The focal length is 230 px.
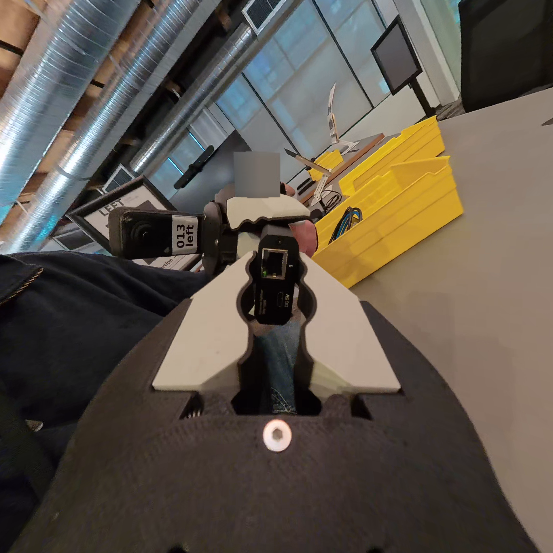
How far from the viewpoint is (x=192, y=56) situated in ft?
12.361

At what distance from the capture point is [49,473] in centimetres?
18.0

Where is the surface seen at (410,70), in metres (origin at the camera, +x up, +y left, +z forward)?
(1.222, -0.795, 1.373)

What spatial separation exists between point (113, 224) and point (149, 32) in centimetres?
354.5

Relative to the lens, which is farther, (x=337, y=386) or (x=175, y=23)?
(x=175, y=23)

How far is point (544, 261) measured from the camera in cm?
24.8

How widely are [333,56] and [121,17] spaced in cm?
353.3

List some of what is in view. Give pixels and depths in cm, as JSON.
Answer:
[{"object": "grey table", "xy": [478, 269], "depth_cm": 29.7}, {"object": "dark sleeve", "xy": [90, 299], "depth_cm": 30.6}, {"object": "green light", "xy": [264, 274], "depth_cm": 12.1}]

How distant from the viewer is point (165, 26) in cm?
239.4

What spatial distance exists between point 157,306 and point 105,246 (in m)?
0.394

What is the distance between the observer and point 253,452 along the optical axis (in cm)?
4.7

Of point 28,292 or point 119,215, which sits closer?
point 119,215

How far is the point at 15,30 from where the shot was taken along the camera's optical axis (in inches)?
83.24

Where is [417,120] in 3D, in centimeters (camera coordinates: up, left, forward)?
(292.7, -264.1, 434.6)

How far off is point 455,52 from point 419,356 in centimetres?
571.4

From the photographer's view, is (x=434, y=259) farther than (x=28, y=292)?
Yes

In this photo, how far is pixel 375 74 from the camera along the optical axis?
4.156 metres

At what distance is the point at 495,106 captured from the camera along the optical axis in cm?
69.4
